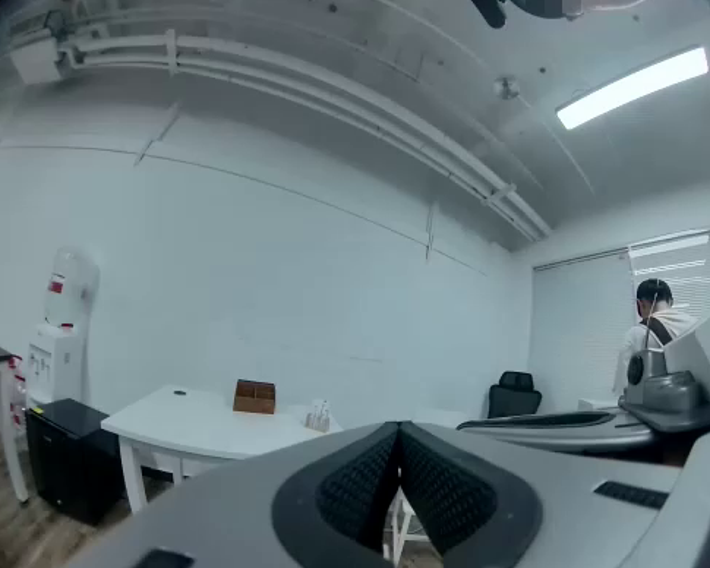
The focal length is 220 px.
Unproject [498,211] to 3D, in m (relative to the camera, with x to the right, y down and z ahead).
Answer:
(1.418, -0.784, 1.926)

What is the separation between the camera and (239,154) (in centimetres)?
153.2

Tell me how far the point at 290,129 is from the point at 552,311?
9.842 ft

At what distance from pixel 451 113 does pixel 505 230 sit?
5.165 feet

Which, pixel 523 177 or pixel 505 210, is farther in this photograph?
pixel 523 177

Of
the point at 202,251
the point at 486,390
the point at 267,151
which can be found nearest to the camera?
the point at 202,251

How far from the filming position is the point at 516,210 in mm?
1866

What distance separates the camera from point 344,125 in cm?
190.7

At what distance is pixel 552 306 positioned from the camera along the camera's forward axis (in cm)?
172.0

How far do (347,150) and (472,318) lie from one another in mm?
1957

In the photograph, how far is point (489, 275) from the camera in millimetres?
2161

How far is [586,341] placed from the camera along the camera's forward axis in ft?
4.266

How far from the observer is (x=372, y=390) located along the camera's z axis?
1.507m

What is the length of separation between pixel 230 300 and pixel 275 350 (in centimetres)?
42.1

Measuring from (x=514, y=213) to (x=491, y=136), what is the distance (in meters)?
0.795

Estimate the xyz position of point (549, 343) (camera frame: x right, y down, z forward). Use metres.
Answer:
(1.926, 0.555, 1.627)

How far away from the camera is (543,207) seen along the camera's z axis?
2087 millimetres

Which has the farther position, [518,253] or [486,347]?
[518,253]

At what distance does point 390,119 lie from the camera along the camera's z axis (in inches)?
58.20

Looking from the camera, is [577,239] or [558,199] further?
[558,199]

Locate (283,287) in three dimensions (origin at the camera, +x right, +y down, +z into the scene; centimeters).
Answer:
(-47.2, 1.9, 146.4)

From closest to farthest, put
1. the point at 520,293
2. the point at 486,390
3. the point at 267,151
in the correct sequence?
the point at 267,151 < the point at 486,390 < the point at 520,293

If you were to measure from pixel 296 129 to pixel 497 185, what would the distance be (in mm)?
1775
